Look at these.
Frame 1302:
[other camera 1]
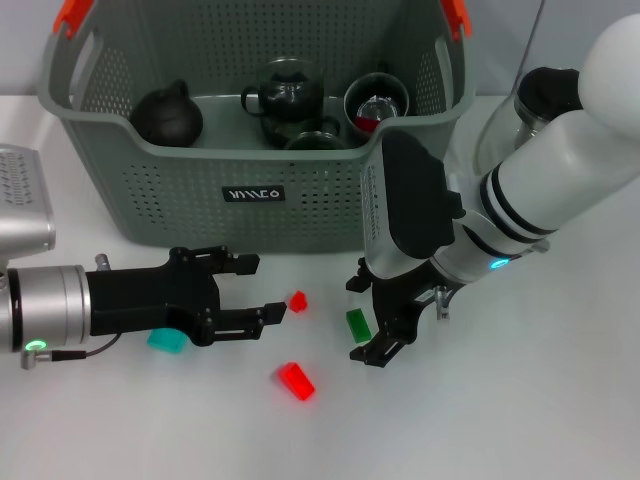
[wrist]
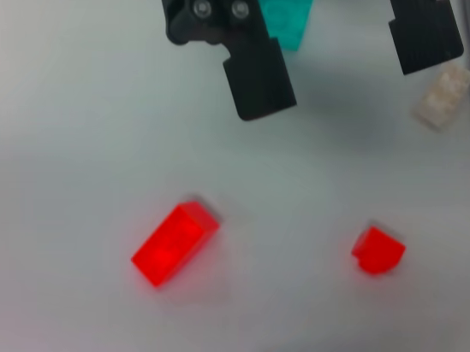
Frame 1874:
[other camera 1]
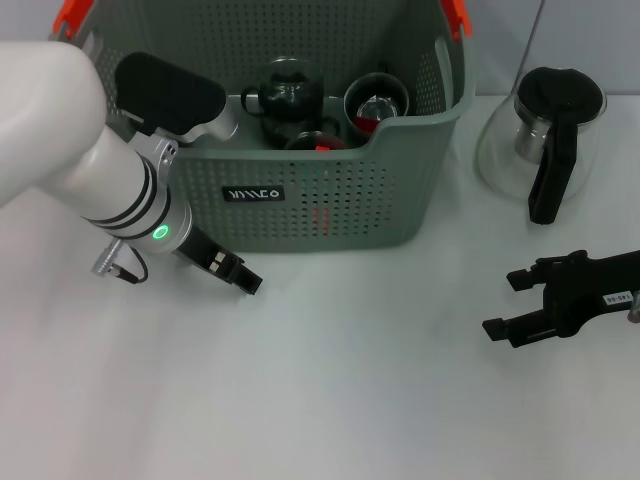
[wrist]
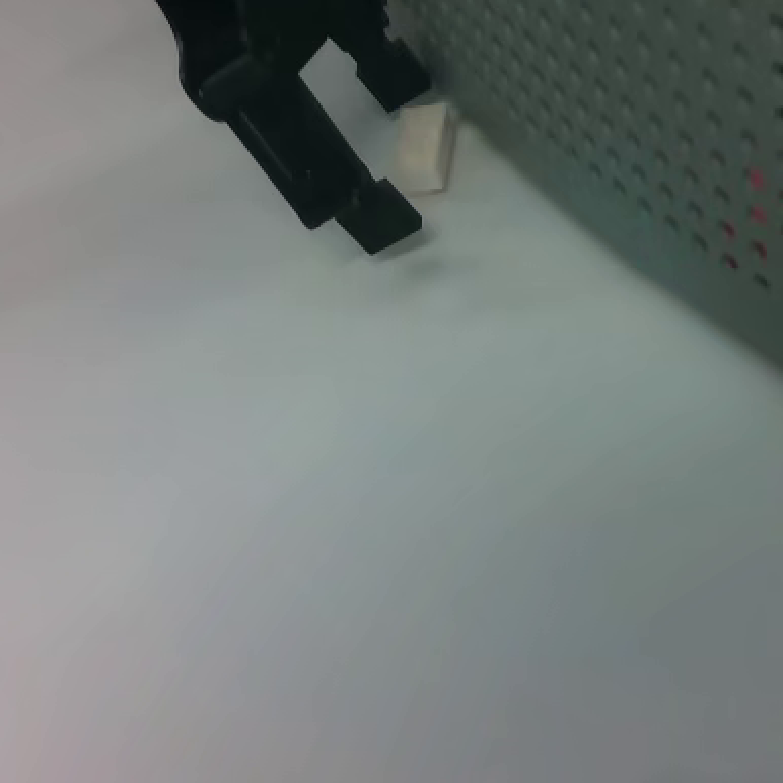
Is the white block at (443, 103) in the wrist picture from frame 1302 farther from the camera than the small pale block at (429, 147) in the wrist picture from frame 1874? No
